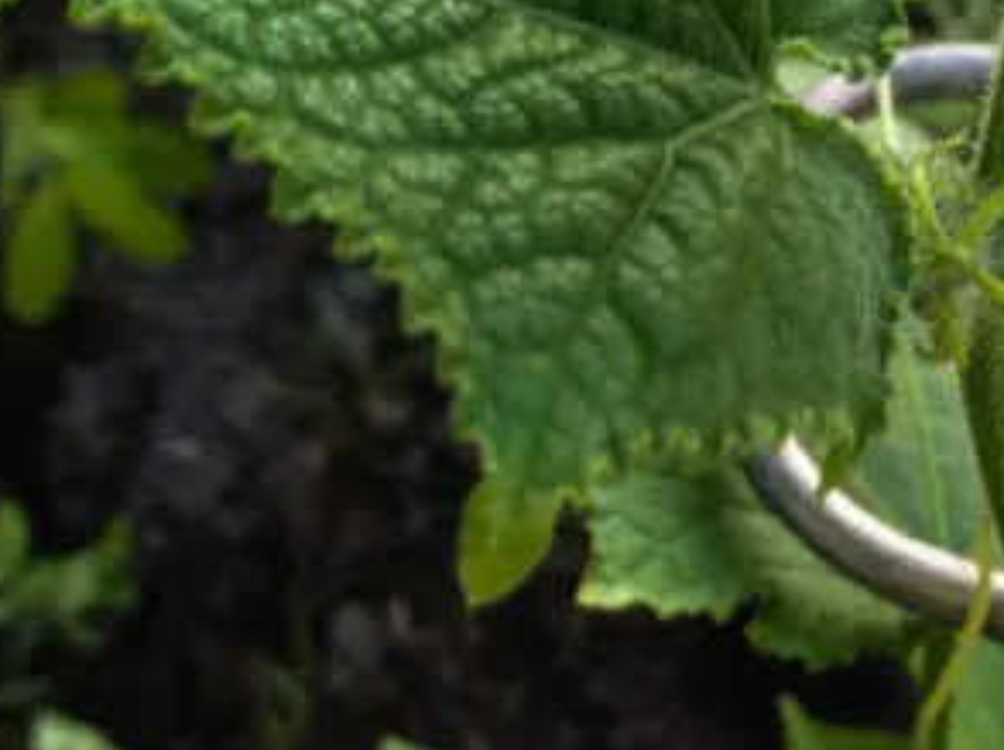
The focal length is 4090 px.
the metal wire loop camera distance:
0.446 m
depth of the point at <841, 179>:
0.370 m
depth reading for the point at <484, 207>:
0.356 m
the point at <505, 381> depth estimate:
0.348 m
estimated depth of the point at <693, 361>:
0.356 m
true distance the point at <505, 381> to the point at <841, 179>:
0.040 m
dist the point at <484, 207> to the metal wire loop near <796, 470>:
0.099 m
